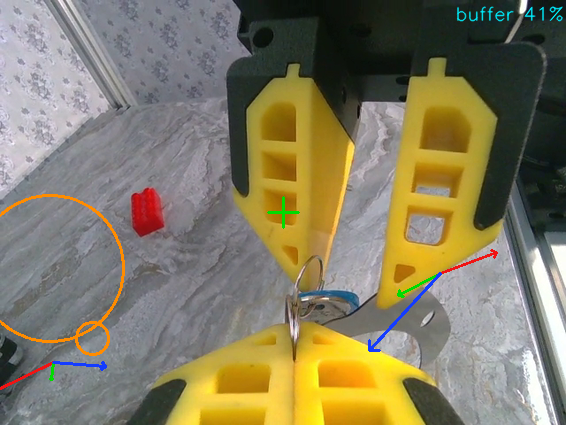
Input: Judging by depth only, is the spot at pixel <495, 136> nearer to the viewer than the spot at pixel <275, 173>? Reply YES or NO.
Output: YES
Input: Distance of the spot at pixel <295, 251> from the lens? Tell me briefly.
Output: About 10.6 cm.
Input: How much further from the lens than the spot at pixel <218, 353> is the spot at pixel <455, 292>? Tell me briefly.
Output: 20.3 cm behind.
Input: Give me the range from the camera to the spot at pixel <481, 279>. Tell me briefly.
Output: 28.1 cm or so.
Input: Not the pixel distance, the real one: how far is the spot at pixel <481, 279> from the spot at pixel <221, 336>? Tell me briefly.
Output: 22.3 cm
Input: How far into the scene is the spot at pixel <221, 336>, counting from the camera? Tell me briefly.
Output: About 30.0 cm from the camera.
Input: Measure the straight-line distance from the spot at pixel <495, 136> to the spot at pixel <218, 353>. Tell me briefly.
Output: Best guess: 7.7 cm.
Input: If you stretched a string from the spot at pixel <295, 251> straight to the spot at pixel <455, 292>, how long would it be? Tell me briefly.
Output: Roughly 22.4 cm.
